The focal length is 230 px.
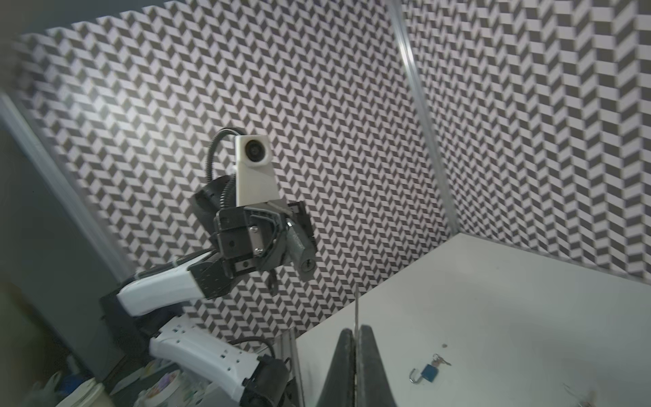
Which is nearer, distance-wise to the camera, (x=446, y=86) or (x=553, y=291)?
(x=553, y=291)

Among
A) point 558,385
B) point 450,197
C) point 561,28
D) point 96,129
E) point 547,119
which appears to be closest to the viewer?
point 558,385

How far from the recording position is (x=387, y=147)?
81.7 cm

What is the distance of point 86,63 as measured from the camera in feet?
1.760

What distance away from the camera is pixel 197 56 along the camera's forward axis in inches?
23.64

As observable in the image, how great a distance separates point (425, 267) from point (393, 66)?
2.172ft

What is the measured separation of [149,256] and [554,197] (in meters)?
1.073

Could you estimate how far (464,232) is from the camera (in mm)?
905

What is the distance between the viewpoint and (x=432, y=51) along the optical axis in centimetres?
69.4

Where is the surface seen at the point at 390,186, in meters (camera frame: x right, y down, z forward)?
(0.156, -0.102, 0.842)

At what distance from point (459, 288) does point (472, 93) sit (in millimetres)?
515

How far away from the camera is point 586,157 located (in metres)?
0.464

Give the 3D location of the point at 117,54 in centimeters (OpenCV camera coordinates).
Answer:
(-56.6, -36.8, 55.1)

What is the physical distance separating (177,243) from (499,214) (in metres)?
0.975

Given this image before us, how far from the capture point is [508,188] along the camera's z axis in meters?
0.653

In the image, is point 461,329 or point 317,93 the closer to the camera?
point 461,329

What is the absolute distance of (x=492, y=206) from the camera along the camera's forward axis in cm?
73.0

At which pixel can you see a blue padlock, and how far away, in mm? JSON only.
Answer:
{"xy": [429, 372], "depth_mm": 456}
